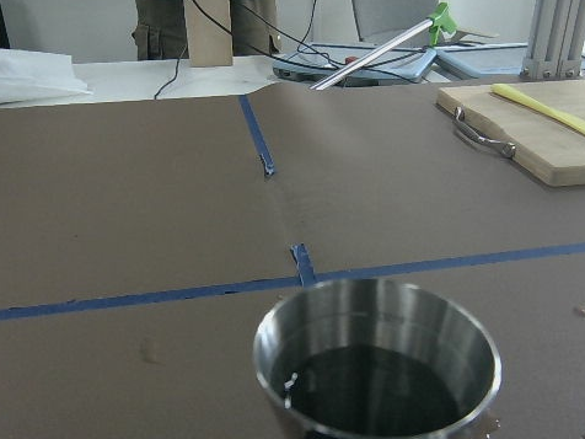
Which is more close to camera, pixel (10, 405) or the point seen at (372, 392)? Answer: the point seen at (372, 392)
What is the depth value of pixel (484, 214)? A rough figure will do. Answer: 41cm
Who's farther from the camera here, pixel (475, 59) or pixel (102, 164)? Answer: pixel (475, 59)
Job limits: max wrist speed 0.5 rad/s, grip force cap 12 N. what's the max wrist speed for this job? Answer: 0.5 rad/s
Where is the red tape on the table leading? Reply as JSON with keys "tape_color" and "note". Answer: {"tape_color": "blue", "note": "The tape isn't red; one blue strip runs across the table, with shorter blue pieces heading toward the back."}
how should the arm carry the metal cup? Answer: Upright and slowly, to avoid spills.
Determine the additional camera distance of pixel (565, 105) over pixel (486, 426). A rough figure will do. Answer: 34cm
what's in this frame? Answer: A metal cup sits in front on a brown-covered table marked with blue tape, with a wooden board with a metal handle at right and cables and other gear in the back.
